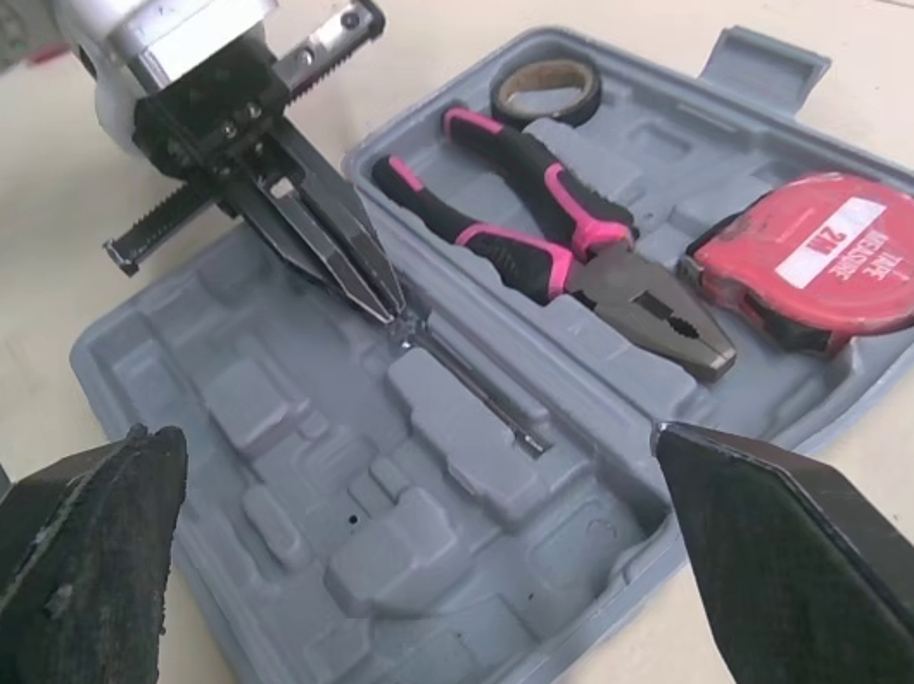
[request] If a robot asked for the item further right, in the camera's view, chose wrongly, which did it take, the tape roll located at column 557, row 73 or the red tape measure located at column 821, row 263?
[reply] The tape roll.
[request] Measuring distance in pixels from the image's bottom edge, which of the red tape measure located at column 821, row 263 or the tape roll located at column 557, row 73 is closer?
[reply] The red tape measure.
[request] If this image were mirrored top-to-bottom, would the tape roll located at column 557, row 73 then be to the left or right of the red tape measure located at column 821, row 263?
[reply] Left.
